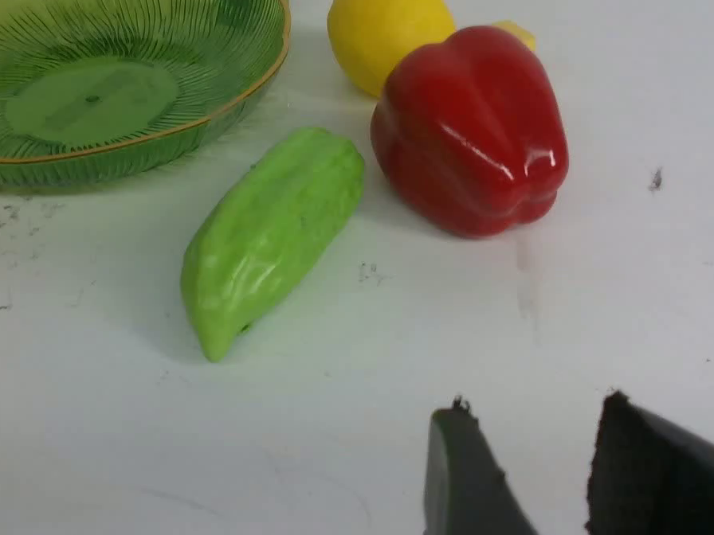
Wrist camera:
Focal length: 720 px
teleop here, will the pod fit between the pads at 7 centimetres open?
Yes.
